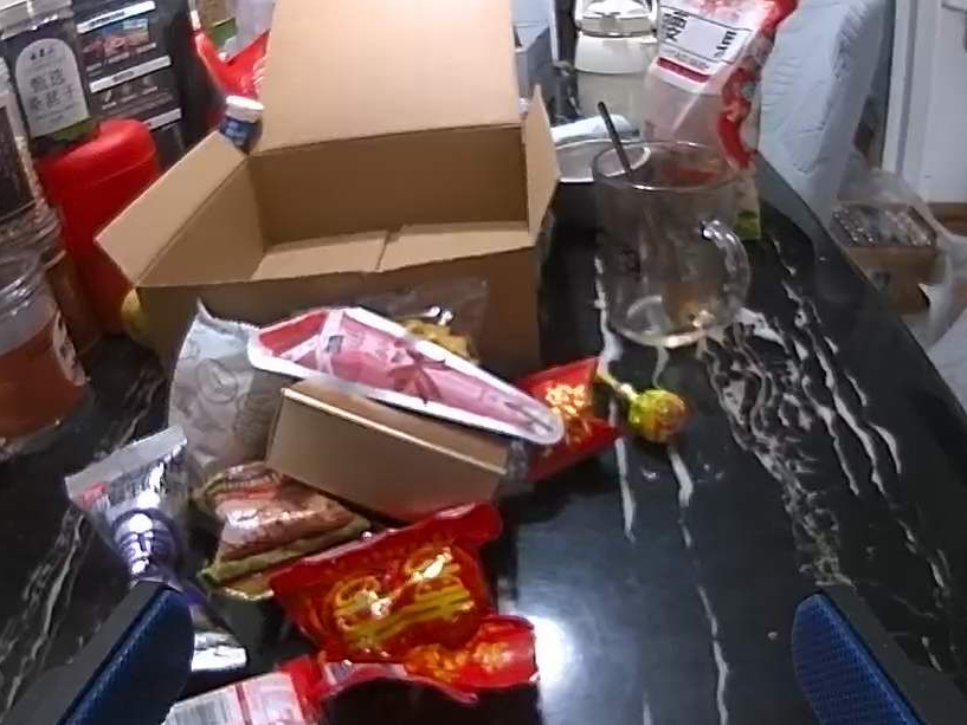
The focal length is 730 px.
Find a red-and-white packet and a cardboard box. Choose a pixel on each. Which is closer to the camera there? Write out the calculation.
Red-and-white packet: at (347, 347), depth ≈ 33.8 cm
Cardboard box: at (380, 459), depth ≈ 30.0 cm
Compare the depths: 30.0 < 33.8
Closer: cardboard box
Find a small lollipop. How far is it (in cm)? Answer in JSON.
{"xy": [657, 415], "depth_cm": 35.7}
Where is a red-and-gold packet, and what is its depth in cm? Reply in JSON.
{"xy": [393, 591], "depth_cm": 26.6}
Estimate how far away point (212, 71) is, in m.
0.56
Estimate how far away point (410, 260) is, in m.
0.56
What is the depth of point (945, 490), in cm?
31.7
